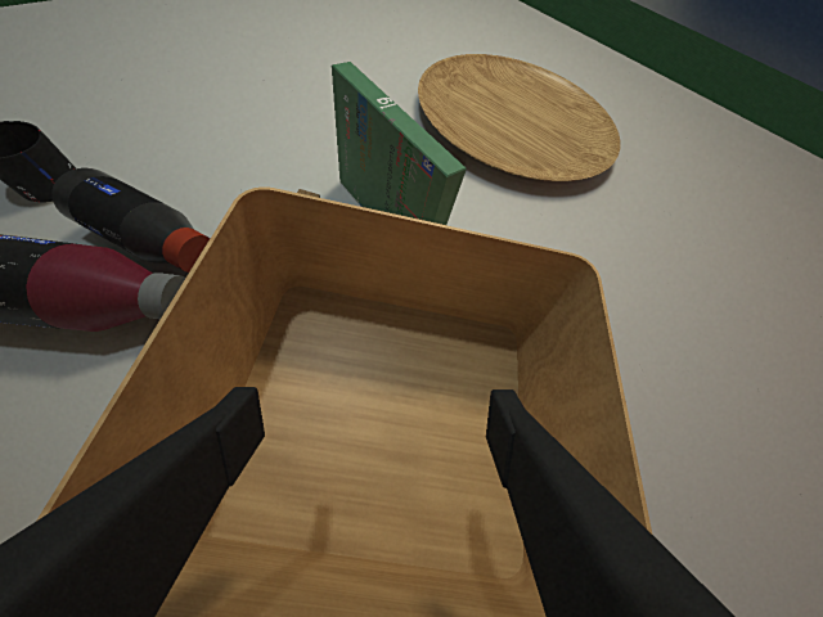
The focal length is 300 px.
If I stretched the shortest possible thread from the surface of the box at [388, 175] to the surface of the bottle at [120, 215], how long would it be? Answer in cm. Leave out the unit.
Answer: 13.0
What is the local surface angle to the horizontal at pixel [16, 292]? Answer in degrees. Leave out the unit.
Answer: 40
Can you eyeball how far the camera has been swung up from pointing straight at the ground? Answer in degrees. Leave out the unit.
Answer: 29
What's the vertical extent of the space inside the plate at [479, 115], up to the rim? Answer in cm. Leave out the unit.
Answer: 1.6
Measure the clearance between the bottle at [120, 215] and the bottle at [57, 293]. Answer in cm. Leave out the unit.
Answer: 0.6
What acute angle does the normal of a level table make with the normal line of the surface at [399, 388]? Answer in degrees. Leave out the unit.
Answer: 0
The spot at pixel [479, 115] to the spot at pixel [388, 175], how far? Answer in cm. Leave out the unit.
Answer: 25.2
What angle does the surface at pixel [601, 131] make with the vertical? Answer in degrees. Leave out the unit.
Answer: 66
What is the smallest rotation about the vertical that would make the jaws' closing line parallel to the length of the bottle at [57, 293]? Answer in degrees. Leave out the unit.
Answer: 3
